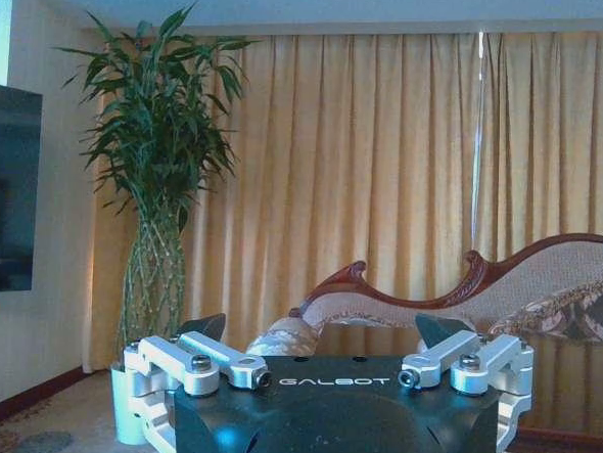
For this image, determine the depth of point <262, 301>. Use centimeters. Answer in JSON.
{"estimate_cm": 263.5}
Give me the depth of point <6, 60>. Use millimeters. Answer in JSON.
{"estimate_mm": 2021}
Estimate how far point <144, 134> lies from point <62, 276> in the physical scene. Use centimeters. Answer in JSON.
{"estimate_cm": 120.5}
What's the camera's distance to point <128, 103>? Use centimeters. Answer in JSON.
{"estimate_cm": 192.7}
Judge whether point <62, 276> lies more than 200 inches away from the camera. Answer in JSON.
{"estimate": false}
